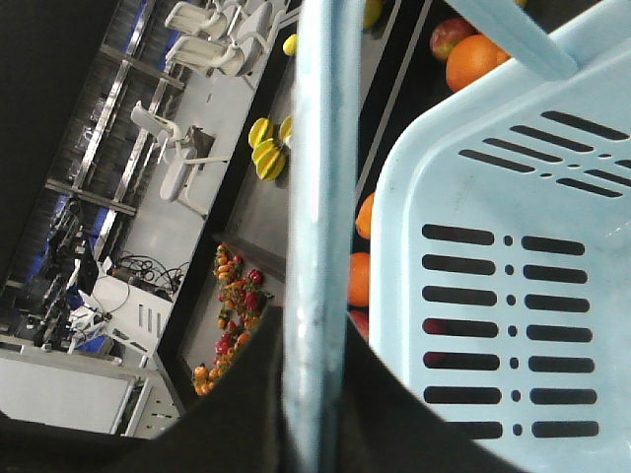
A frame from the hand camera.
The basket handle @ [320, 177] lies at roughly 3.1 inches from the camera.
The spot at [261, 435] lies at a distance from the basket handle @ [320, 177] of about 1.6 inches.
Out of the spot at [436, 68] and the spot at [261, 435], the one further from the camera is the spot at [436, 68].
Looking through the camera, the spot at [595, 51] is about 6.5 inches away.
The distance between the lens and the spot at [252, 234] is 53.9 inches.
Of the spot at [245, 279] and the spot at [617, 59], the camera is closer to the spot at [617, 59].
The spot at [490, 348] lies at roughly 10.0 inches from the camera.
